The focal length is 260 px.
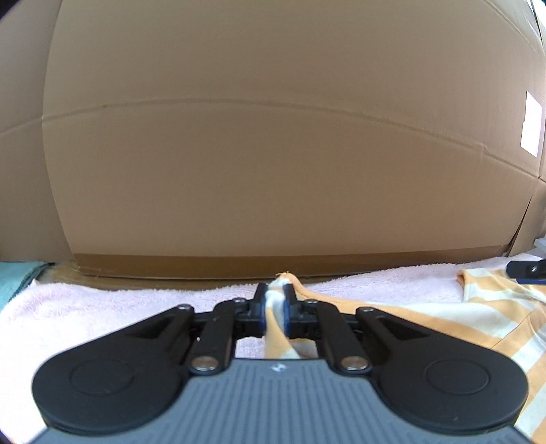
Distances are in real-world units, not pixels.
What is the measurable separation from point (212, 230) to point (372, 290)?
0.159m

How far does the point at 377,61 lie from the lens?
16.8 cm

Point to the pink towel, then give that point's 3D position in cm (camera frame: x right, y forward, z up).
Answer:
(102, 307), at (-15.0, 17.1, -6.6)

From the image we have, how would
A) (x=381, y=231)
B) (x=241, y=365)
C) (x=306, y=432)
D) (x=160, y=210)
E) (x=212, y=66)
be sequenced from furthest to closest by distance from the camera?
(x=381, y=231) → (x=160, y=210) → (x=212, y=66) → (x=241, y=365) → (x=306, y=432)

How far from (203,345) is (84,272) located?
238mm

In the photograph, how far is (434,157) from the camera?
0.718 feet

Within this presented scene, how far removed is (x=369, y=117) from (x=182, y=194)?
16.8 centimetres

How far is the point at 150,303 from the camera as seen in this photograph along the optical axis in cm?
18.8

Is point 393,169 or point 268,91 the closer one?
point 268,91

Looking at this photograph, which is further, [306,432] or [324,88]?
[324,88]

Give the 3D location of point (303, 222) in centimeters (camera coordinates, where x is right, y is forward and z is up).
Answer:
(2.2, 23.2, 0.6)

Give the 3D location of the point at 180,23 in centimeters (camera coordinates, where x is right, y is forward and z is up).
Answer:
(-7.3, 13.1, 15.1)

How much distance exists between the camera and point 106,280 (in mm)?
219

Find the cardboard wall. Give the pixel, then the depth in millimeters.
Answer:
(273, 153), 195 millimeters

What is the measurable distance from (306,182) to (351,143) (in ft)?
0.170

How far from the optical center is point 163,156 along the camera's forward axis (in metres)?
0.179

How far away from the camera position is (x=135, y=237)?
208 mm

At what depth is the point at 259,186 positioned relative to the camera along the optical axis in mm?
207

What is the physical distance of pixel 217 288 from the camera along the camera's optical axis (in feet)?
0.726
